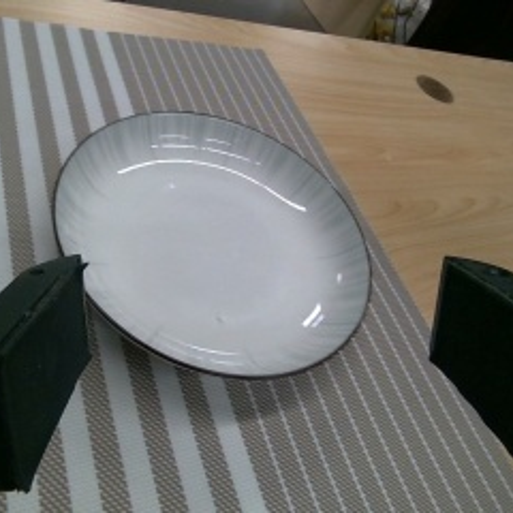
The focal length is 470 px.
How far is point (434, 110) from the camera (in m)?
0.490
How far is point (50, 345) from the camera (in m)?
0.075
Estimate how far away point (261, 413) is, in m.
0.228
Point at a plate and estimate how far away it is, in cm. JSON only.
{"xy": [208, 227], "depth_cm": 28.6}
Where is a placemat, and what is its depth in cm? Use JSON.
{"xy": [353, 434], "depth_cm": 23.8}
